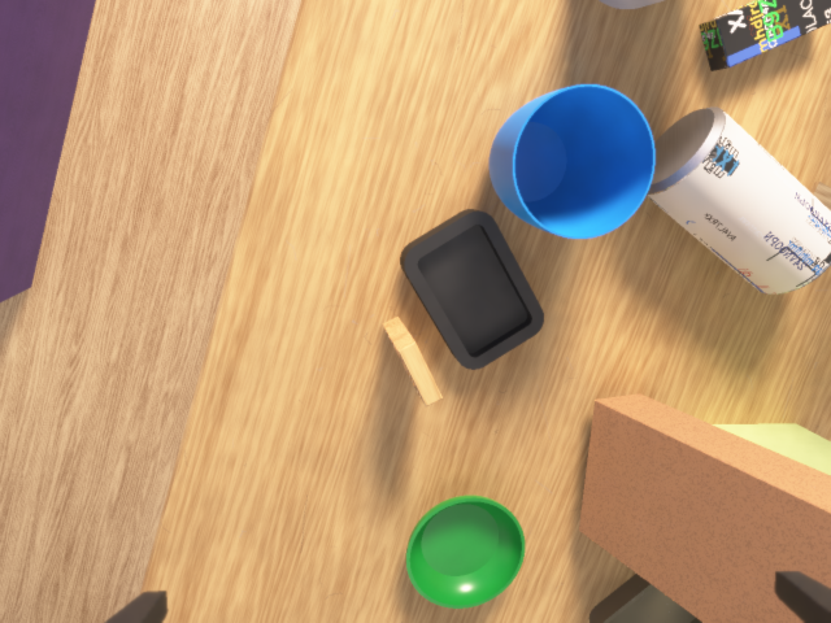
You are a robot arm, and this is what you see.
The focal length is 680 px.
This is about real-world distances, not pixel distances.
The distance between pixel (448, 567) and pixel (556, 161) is 297 mm.
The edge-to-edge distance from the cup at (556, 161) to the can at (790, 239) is 31 mm.
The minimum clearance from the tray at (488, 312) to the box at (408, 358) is 18 mm.
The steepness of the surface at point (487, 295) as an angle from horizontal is 0°.
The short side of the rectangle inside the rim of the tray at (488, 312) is 49 mm.
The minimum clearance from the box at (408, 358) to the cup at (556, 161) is 93 mm.
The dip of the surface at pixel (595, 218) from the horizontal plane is 86°.
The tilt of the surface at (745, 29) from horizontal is 0°.
